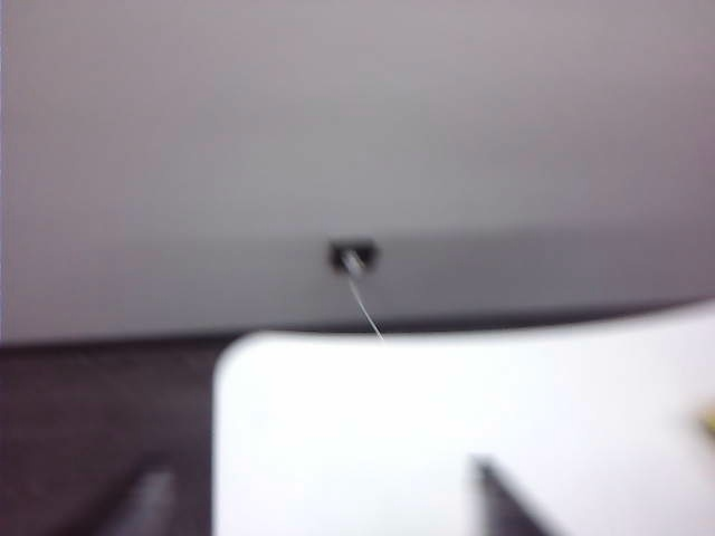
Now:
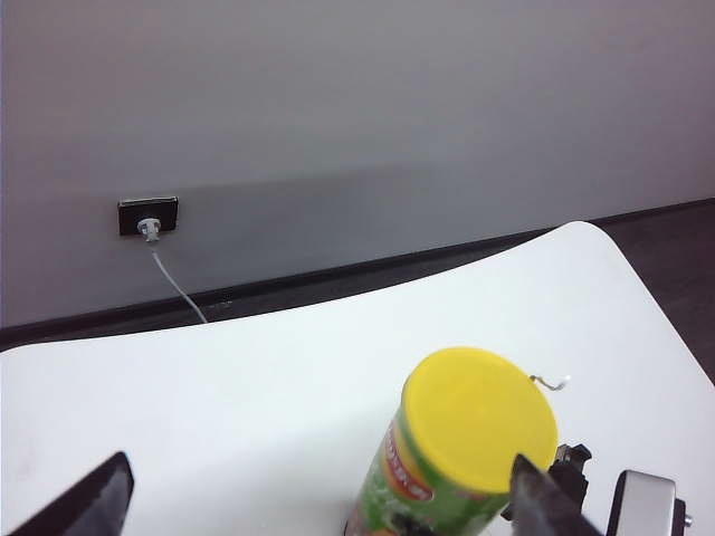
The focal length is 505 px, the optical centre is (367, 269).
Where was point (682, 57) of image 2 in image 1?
out of view
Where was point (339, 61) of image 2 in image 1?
[530, 126]
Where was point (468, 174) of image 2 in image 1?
[664, 232]
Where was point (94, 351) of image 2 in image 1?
[315, 349]
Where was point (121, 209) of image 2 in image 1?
[328, 245]
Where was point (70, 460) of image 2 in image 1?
[292, 427]
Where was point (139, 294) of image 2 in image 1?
[335, 317]
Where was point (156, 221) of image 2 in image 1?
[358, 259]
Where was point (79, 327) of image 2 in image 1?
hidden
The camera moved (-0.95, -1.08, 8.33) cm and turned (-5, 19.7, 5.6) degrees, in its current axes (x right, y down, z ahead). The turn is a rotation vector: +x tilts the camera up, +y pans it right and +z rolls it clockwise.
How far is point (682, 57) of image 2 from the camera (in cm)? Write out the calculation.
Same point in image 1: out of view, so can't triangulate
Depth ≈ 102.7 cm
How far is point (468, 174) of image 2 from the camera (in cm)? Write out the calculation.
Same point in image 1: (664, 232)
Lens distortion: small
With the camera's turn undone = (664, 232) rotated by (5, -19.7, -5.6) degrees = (459, 176)
Parallax in x = 459 - 468 = -9 px, too small to triangulate
Depth ≈ 109.7 cm
